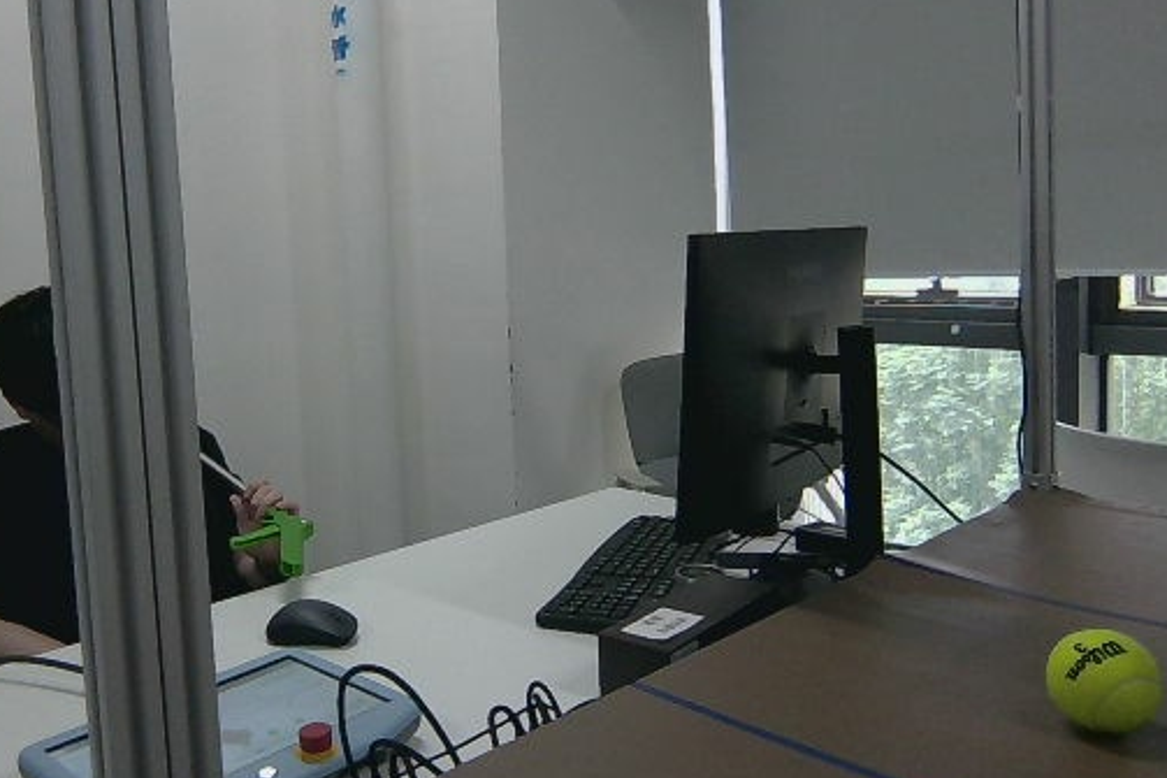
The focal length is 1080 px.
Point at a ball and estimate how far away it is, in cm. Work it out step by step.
Location: (1103, 670)
Edge pixels: (1104, 630), (1104, 732)
Size in the image = 732 - 630 = 102 px
True size ≈ 6.6 cm
Depth = focal length * true size / size in the image = 1080 * 6.6 / 102 = 69.9 cm
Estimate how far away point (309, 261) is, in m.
2.850
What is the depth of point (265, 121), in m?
2.808
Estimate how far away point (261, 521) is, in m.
1.633
